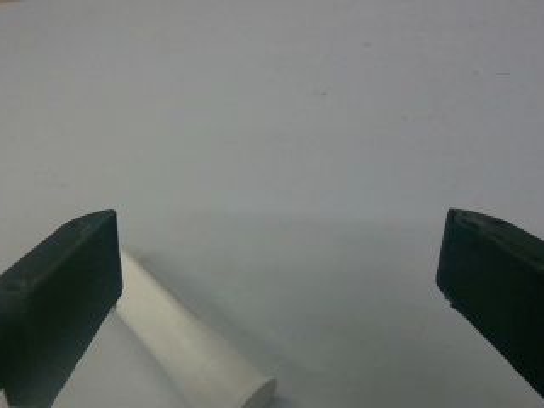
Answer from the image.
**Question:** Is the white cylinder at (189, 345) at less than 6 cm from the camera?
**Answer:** no

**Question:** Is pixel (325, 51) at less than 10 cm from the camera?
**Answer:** no

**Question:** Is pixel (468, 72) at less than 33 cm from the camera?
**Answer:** yes

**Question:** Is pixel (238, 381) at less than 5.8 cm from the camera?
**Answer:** no

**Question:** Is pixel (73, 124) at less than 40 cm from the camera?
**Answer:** yes

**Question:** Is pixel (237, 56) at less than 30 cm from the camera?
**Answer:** yes

